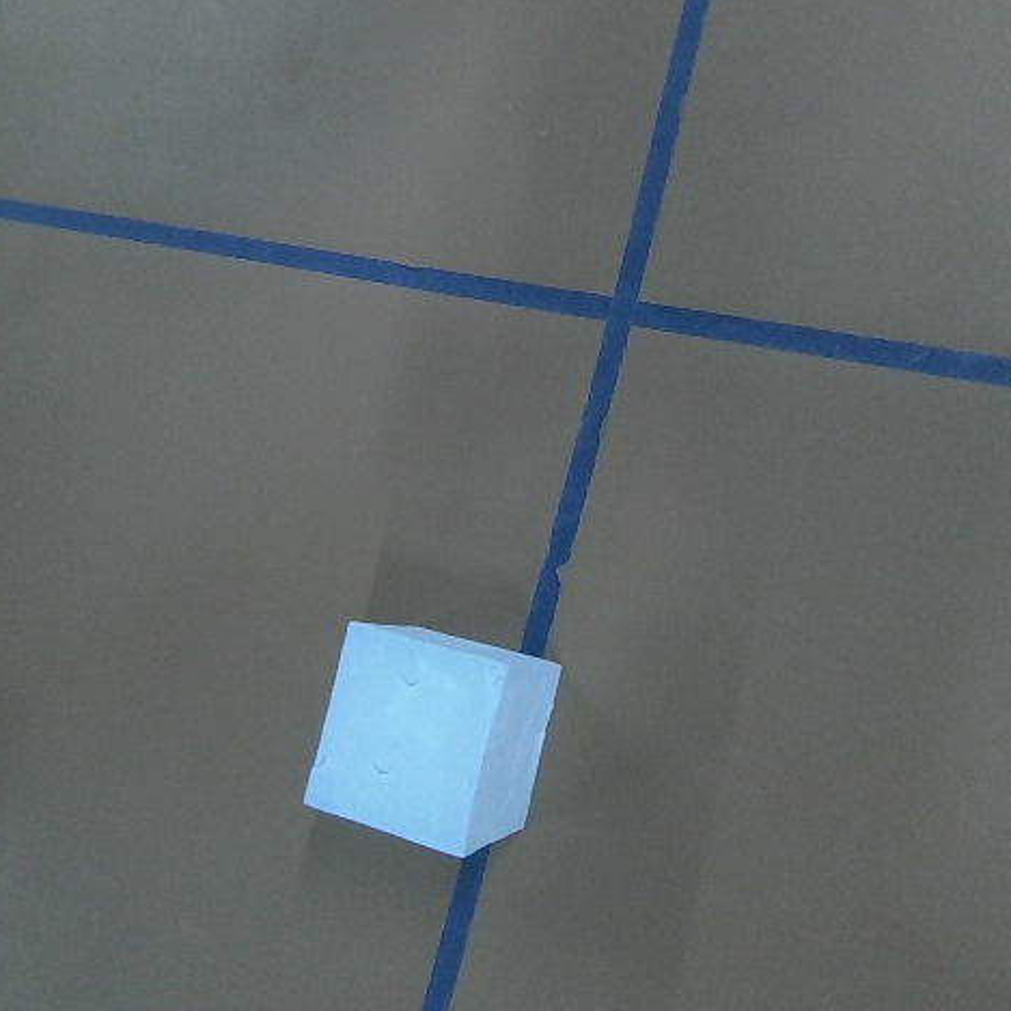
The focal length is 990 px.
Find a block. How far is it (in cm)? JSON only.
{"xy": [427, 757], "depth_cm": 31.7}
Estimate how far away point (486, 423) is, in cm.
39.6
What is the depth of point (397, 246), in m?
0.421
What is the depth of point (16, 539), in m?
0.460
